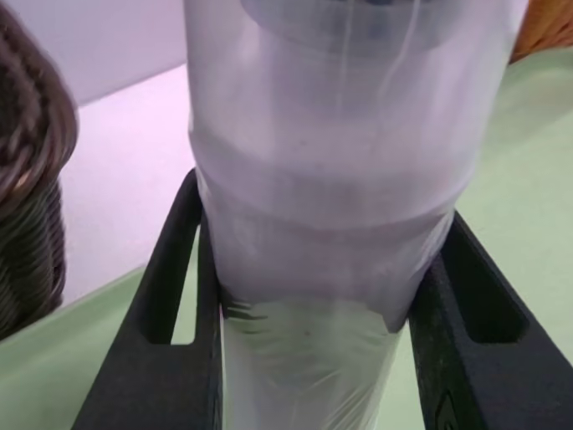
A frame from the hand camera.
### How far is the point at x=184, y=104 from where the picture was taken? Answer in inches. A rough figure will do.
13 in.

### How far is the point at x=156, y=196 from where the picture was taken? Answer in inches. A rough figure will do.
11 in.

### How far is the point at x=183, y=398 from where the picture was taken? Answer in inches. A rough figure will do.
3 in.

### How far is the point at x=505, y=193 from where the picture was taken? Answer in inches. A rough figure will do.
10 in.

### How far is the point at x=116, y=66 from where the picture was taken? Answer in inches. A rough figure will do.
14 in.

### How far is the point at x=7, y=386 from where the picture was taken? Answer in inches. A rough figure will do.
8 in.

